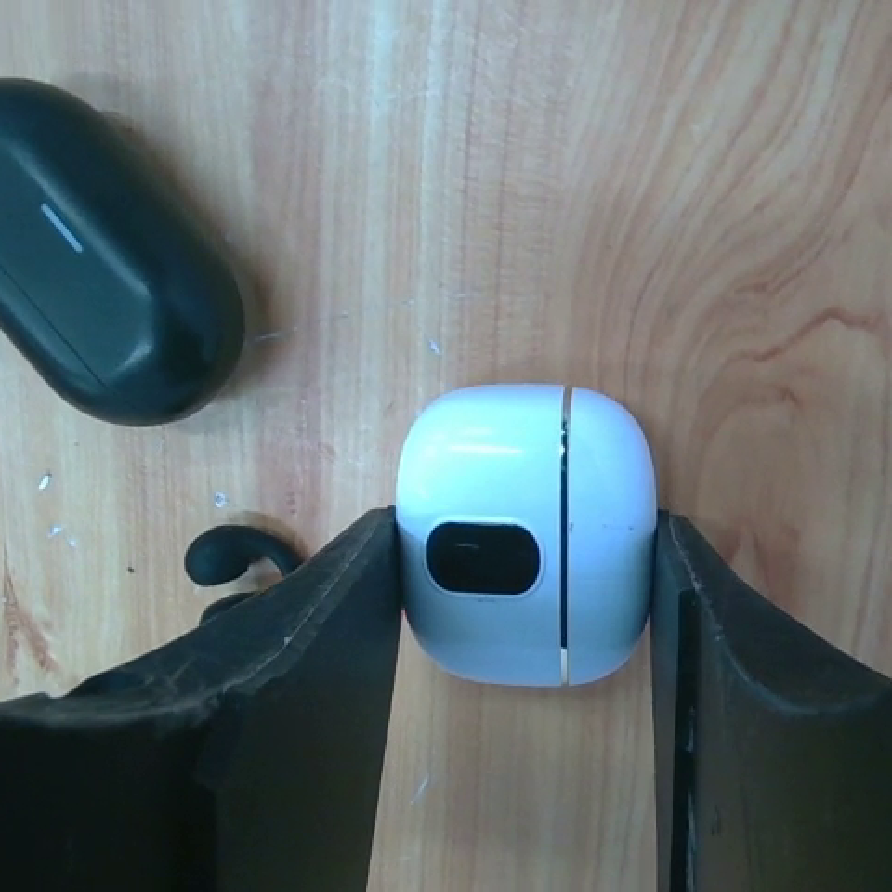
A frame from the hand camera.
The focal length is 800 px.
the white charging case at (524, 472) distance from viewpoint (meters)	0.128
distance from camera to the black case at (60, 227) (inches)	5.2
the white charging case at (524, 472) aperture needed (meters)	0.042
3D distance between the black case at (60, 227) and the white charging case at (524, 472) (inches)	3.5
